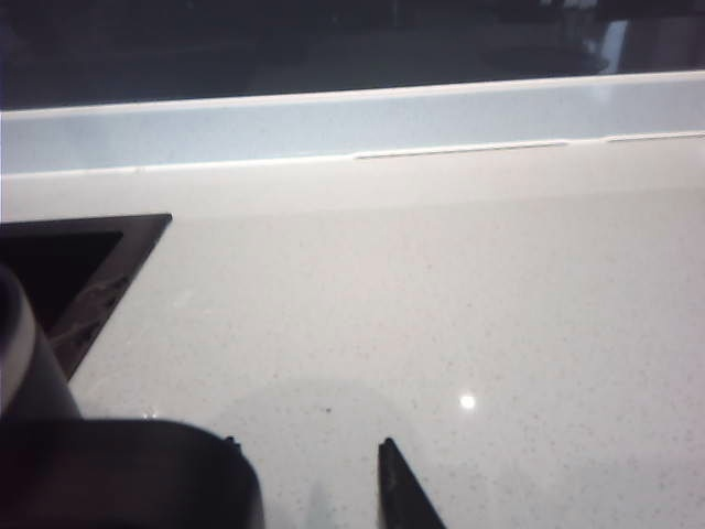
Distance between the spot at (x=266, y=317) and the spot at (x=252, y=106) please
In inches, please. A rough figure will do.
9
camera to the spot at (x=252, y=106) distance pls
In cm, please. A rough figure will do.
43
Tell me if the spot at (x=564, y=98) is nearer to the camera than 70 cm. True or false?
True
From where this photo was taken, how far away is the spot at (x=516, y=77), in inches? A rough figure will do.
17
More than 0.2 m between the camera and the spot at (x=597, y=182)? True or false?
True
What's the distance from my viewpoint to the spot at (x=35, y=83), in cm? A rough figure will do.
43
